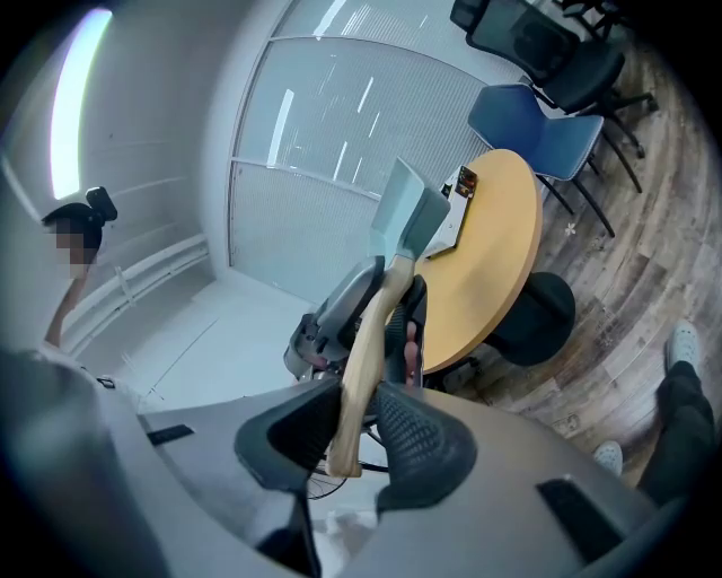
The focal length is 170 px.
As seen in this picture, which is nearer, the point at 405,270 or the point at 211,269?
the point at 405,270

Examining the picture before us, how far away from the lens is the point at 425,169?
2.912 feet

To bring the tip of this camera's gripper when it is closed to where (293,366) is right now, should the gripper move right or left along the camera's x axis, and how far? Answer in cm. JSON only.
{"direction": "left", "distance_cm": 6.5}

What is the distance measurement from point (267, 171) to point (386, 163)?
0.869 meters

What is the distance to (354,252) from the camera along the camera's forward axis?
1266 millimetres

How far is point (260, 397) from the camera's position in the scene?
65mm

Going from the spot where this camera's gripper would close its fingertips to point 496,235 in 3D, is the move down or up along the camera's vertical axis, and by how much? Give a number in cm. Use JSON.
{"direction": "up", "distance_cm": 18.3}

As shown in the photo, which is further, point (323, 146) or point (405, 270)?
point (323, 146)

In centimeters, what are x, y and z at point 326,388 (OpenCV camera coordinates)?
(-1.9, 5.5, 8.9)

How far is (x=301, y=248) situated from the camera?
1324 mm

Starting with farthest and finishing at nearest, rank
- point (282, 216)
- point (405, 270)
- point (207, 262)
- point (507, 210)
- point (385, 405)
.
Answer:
point (207, 262) → point (282, 216) → point (507, 210) → point (405, 270) → point (385, 405)

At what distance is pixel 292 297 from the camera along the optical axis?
1588 mm

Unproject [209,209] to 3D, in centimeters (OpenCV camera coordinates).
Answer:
(-146.4, -79.4, 123.3)

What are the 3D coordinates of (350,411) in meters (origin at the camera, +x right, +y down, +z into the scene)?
(-0.007, 0.075, 0.094)

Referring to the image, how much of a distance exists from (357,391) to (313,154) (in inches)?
52.38

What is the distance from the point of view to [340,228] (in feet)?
3.910

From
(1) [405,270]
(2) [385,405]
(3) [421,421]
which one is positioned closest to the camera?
(3) [421,421]

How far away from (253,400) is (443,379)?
1399 mm

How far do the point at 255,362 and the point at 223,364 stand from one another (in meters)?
0.244

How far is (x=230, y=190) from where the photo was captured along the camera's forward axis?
113.4 centimetres

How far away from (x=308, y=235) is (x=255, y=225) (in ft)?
1.699

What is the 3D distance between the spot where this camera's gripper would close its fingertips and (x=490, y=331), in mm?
306

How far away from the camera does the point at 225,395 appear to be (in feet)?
2.760

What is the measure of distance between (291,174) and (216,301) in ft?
4.553

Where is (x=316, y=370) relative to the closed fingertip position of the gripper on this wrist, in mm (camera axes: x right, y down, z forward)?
(-38, 28, 56)

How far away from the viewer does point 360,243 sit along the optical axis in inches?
48.15

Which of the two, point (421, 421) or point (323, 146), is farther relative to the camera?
point (323, 146)
